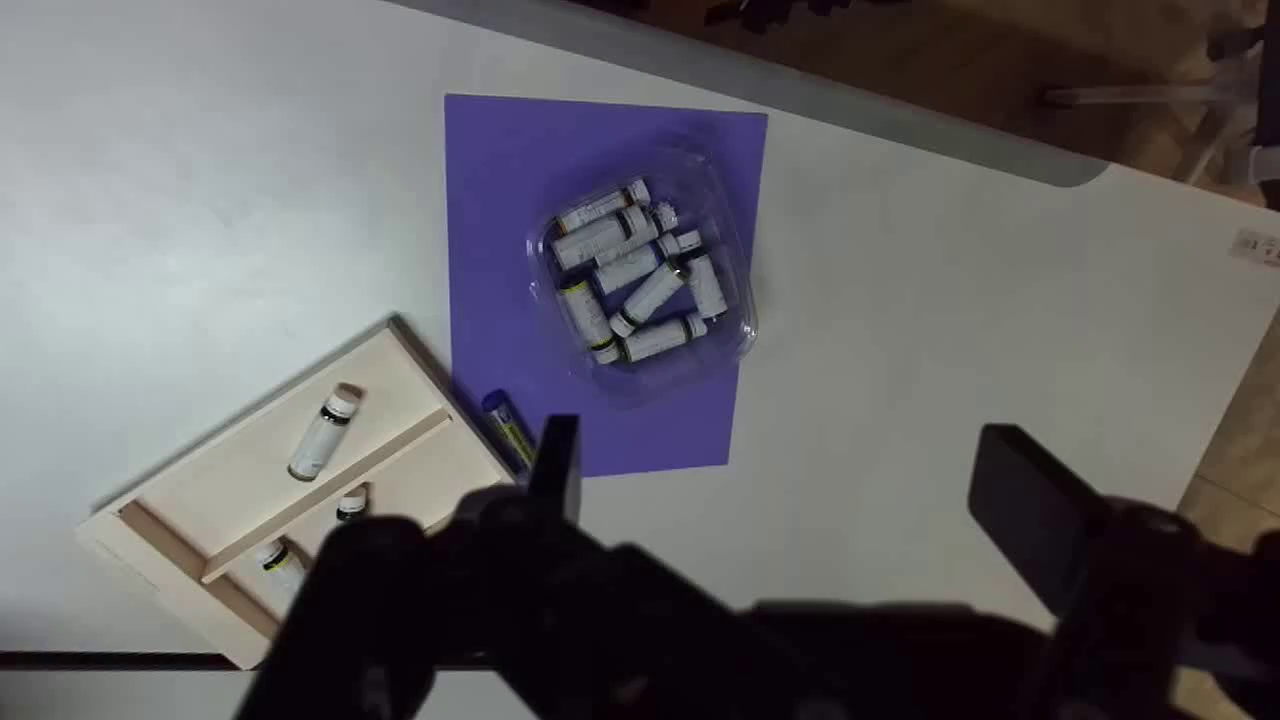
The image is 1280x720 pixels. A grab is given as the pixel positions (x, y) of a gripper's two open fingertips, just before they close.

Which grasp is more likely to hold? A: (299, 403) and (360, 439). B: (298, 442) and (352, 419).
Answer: A

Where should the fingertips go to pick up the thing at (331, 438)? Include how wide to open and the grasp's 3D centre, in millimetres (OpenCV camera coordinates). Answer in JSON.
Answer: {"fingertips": [[297, 419], [352, 442]], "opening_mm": 46, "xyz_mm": [-260, 55, 598]}

